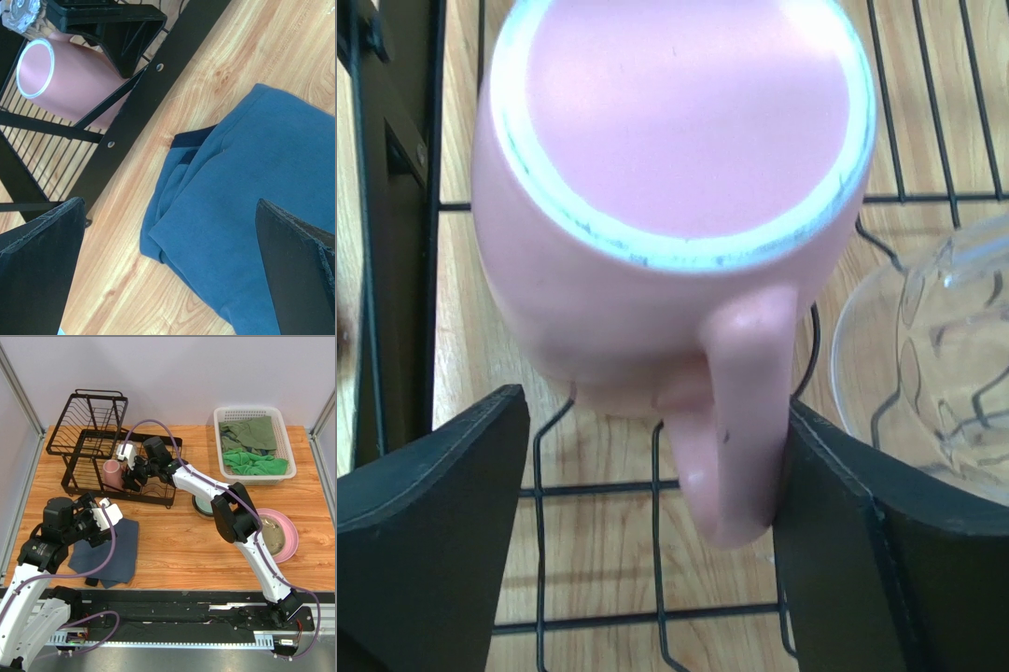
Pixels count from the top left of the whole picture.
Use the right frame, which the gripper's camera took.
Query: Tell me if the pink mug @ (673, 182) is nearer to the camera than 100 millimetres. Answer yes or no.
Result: Yes.
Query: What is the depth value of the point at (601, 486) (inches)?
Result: 7.8 inches.
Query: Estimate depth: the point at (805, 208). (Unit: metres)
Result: 0.085 metres.
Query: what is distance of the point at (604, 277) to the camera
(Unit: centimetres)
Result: 8.6 centimetres.
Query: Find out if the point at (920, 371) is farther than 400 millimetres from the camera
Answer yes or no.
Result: No.
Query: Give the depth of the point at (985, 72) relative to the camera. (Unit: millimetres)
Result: 242 millimetres.
